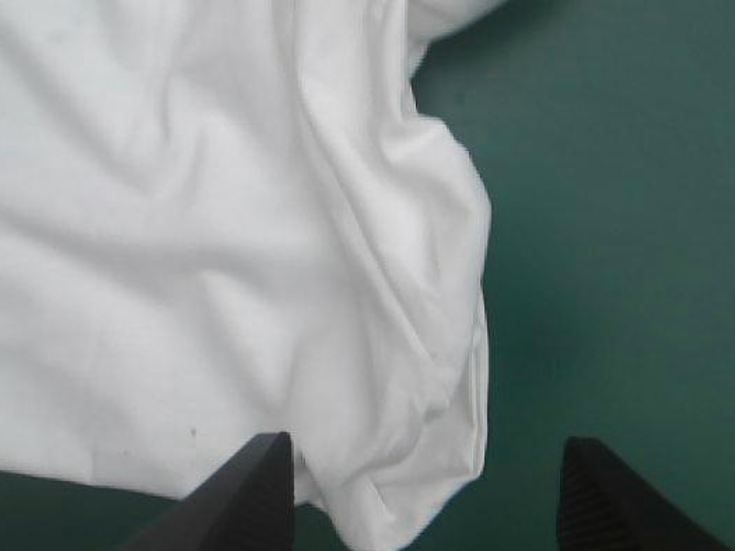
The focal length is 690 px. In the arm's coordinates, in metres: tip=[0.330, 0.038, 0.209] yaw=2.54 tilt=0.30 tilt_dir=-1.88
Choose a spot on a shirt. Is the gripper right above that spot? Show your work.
Shirt: at (392, 516)
Where the gripper would land: (450, 373)
Offset right in the picture ~ -0.020 m
Offset up in the picture ~ -0.052 m
Picture right, in the arm's axes = (cos(yaw), sin(yaw)) = (cos(2.54), sin(2.54)) = (-0.824, 0.566)
Picture up, in the arm's axes = (-sin(yaw), cos(yaw)) = (-0.566, -0.824)
Move = offset right * picture right + offset up * picture up = -0.020 * (-0.824, 0.566) + (-0.052) * (-0.566, -0.824) = (0.046, 0.032) m
Goal = tip + move = (0.330, 0.038) + (0.046, 0.032) = (0.376, 0.070) m
Distance to move = sqrt(0.046**2 + 0.032**2) = 0.056 m
Lined up (within 0.02 m)? 0.056 >= 0.02, so no
